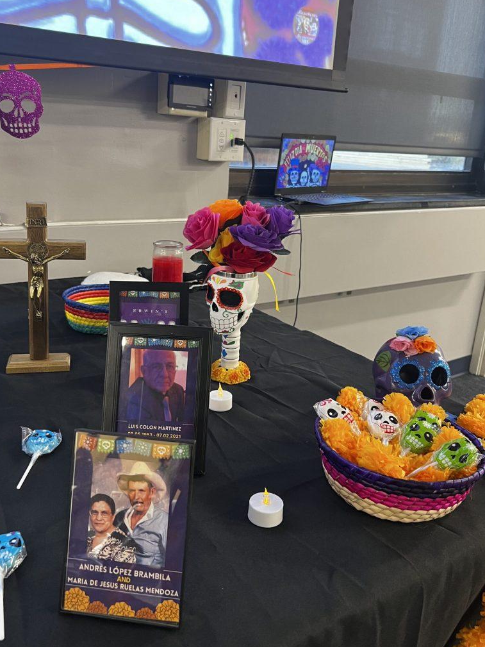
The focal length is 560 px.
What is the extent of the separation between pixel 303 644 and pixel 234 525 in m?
0.17

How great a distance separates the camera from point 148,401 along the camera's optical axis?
0.76m

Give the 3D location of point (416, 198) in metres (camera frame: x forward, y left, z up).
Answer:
(2.79, -0.86, 0.62)

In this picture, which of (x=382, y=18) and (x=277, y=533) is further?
(x=382, y=18)

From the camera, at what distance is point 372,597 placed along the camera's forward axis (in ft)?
1.96

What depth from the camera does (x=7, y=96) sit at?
4.47ft

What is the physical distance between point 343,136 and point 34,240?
1.93m

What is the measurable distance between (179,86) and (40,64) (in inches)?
16.7

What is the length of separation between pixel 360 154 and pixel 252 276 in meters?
1.96

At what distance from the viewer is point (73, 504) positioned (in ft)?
1.82

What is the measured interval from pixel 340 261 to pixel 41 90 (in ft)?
4.51

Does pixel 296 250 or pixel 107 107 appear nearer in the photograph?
pixel 107 107

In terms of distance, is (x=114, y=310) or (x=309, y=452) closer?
(x=309, y=452)

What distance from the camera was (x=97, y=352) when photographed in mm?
1169

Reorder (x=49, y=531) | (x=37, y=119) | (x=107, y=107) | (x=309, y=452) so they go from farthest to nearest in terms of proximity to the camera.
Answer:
(x=107, y=107) → (x=37, y=119) → (x=309, y=452) → (x=49, y=531)

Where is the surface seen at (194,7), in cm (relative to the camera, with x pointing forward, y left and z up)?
(172, 15, 97)

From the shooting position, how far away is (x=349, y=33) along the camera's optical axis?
2.05 metres

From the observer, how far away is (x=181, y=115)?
1.89 metres

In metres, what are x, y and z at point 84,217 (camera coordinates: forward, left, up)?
(1.84, 0.52, 0.35)

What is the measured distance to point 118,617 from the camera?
54 cm

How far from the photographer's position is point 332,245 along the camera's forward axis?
2.41 m

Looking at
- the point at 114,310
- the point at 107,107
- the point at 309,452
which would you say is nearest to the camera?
the point at 309,452

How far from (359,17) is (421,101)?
0.58 m
